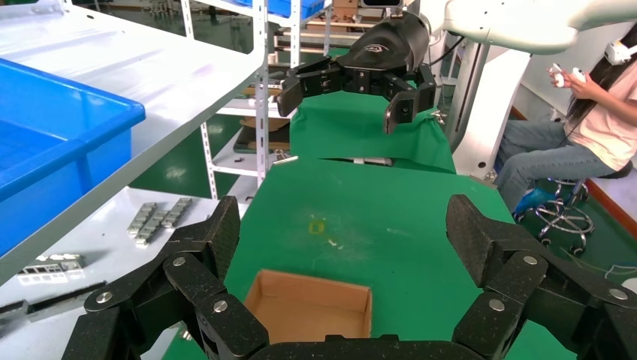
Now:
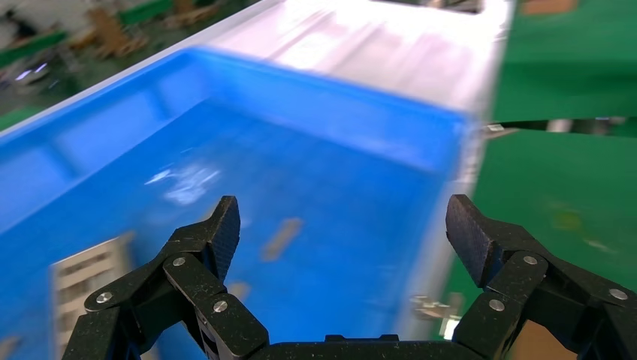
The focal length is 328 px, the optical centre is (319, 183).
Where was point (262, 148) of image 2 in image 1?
out of view
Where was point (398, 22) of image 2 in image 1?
[175, 50]
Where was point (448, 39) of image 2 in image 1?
[213, 68]
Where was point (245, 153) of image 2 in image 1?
out of view
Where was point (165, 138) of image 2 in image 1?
out of view
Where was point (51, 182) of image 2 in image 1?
out of view
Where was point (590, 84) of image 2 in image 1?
[372, 131]
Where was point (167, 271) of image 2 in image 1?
on the gripper
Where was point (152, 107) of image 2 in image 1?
out of view
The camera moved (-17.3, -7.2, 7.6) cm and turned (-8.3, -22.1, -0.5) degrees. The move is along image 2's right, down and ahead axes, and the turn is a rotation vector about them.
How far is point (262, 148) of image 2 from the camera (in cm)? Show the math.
Match in image 1: out of view, so can't triangulate
Depth by eye ≈ 35.9 cm
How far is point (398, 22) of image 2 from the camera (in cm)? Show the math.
Match in image 1: (175, 50)
Lens distortion: small
Corrected for the turn = (175, 50) rotated by (8.3, 22.1, 0.5) degrees = (306, 5)
Shift in x = 306 − 398 = -92 px
Pixels from centre = 306 − 319 = -13 px
Depth = (focal length × move right − pixels from centre × move ahead) / shift = (328 × (-17.3) − (-13) × 7.6) / (-92) = (-5674.4 − (-98.8)) / (-92) = -5575.6 / (-92) = 60.6 cm
